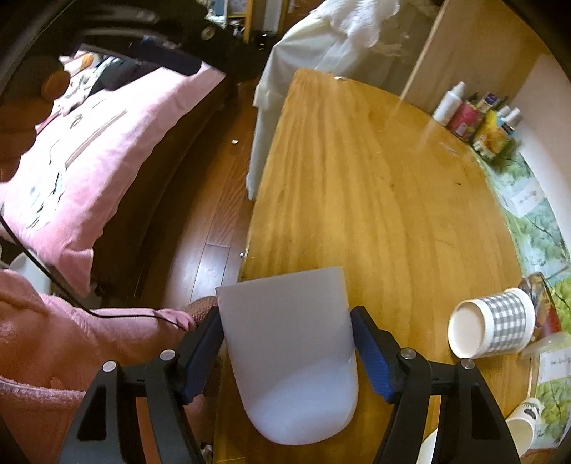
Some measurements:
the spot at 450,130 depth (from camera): 36.0 centimetres.
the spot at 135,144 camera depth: 54.3 centimetres.
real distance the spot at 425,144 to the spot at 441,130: 15.3 centimetres.
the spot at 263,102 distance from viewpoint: 55.6 centimetres.
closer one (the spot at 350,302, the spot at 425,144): The spot at 350,302.
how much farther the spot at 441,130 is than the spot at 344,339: 24.8 centimetres.
